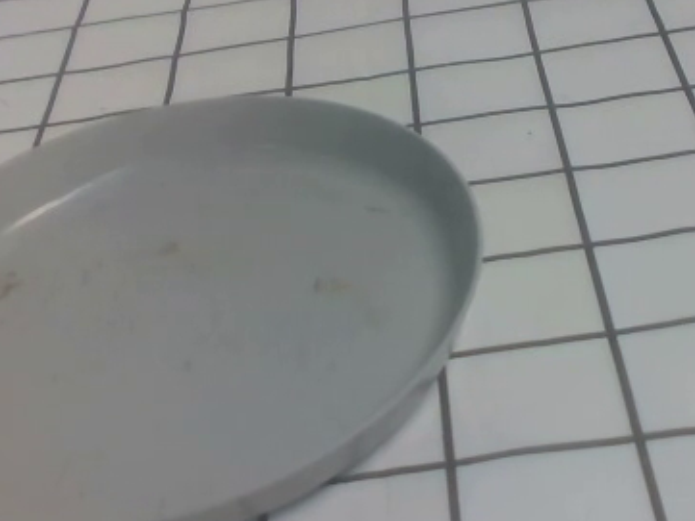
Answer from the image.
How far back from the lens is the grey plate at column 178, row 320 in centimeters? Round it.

36 cm

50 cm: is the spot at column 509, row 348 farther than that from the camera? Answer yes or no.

No

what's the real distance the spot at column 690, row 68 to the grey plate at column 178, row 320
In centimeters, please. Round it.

21 cm

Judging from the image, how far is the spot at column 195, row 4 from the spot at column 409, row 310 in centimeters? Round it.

25 cm

